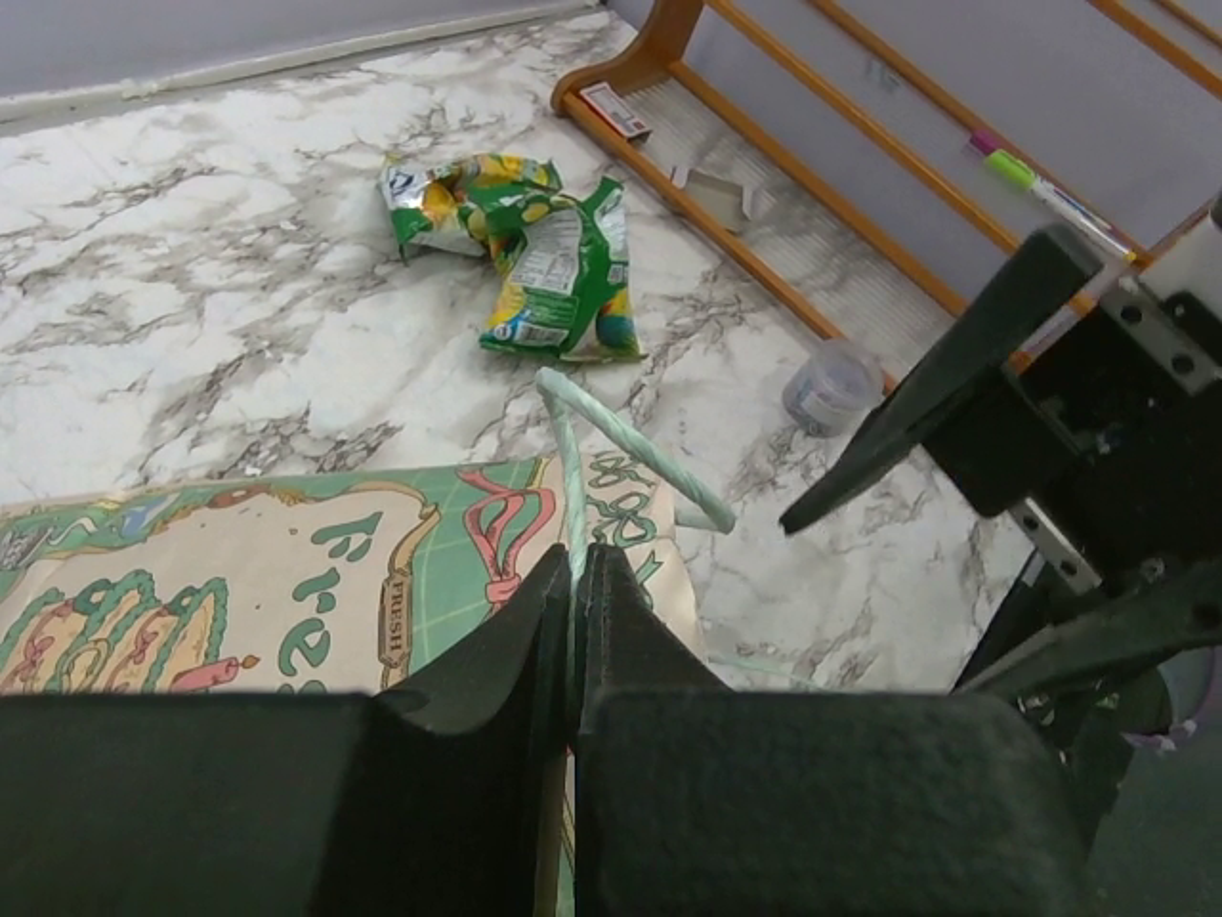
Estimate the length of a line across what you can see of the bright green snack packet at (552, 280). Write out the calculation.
Physical span ~ 9.9 cm
Opposite edges: (545, 214), (561, 358)
Span in the image = sqrt((561 - 545)**2 + (358 - 214)**2) = 145 px
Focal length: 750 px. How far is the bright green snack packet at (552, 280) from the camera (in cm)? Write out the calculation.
Distance = focal length * physical span / span in the image = 750 * 9.9 / 145 = 51.2 cm
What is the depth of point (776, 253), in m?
0.71
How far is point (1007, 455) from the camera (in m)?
0.26
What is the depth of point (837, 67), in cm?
65.9
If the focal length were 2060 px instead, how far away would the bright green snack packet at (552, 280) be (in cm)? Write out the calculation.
Distance = focal length * physical span / span in the image = 2060 * 9.9 / 145 = 140.6 cm
